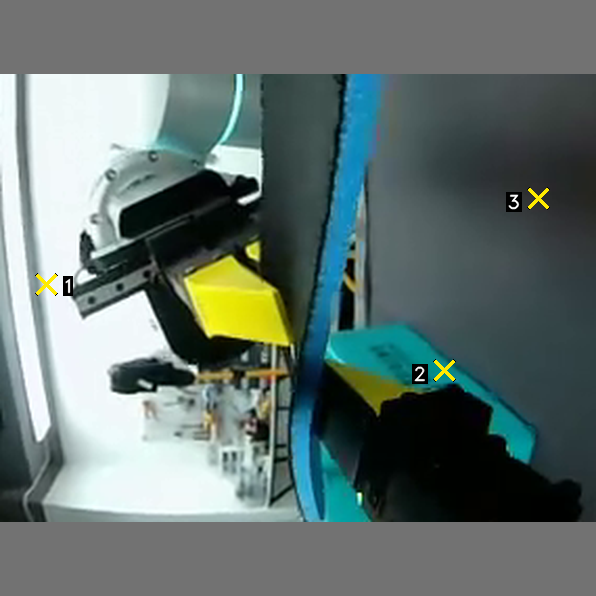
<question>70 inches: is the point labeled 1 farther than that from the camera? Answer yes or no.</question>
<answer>yes</answer>
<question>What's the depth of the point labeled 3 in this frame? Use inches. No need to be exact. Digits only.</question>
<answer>16</answer>
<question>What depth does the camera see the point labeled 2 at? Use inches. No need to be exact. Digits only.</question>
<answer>23</answer>
